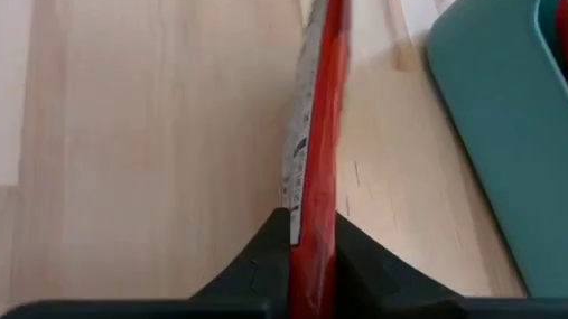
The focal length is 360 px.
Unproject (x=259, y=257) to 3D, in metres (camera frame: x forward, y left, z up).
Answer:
(0.073, 0.005, -0.020)

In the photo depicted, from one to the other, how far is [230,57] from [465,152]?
0.176 m

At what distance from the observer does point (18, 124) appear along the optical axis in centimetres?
13.2

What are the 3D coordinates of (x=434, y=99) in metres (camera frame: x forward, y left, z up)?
(0.258, -0.105, 0.042)

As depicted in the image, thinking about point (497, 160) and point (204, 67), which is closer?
point (204, 67)

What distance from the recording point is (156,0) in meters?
0.176

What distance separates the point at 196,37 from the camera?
7.11 inches

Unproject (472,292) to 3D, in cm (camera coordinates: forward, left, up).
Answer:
(22.0, -11.3, -8.0)

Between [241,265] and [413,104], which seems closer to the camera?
[241,265]

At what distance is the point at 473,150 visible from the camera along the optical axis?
243mm

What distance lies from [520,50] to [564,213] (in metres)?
0.093

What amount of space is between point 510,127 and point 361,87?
8.8cm

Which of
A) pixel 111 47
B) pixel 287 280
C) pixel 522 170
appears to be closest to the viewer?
pixel 287 280

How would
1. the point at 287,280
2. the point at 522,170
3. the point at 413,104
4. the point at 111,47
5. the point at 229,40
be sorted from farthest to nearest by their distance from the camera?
the point at 413,104, the point at 522,170, the point at 229,40, the point at 111,47, the point at 287,280

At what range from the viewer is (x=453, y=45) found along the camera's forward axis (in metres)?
0.235

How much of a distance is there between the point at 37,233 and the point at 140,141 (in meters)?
0.051

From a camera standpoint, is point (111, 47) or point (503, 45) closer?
point (111, 47)

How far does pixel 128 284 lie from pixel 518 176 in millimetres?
219

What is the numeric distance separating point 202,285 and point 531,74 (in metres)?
0.197

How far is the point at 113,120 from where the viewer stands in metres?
0.149

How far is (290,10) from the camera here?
0.714 ft

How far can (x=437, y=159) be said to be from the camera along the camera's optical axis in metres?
0.240

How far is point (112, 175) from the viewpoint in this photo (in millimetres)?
142
